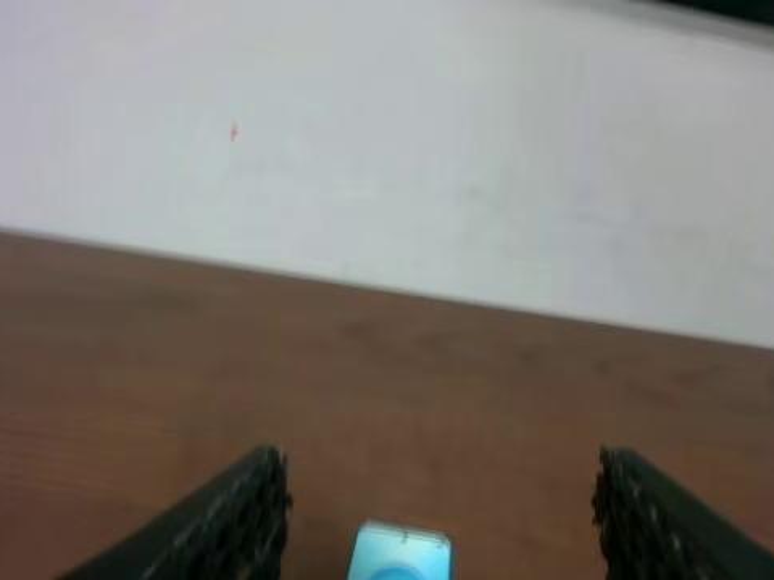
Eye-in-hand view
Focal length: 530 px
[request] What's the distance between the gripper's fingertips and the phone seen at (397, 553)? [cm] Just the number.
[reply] 29.2
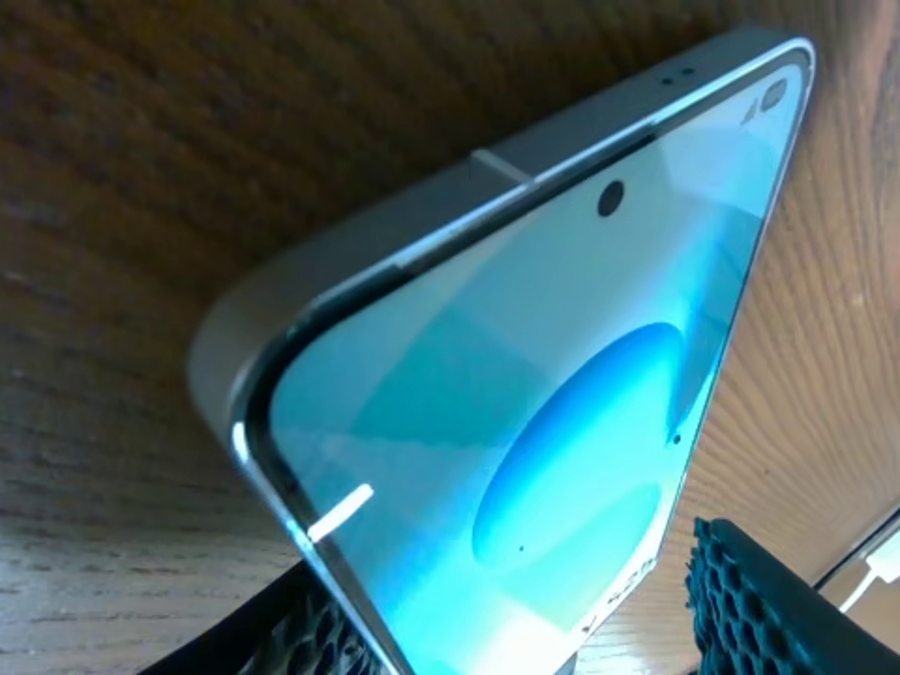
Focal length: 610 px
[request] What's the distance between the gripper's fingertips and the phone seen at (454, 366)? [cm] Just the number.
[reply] 5.0
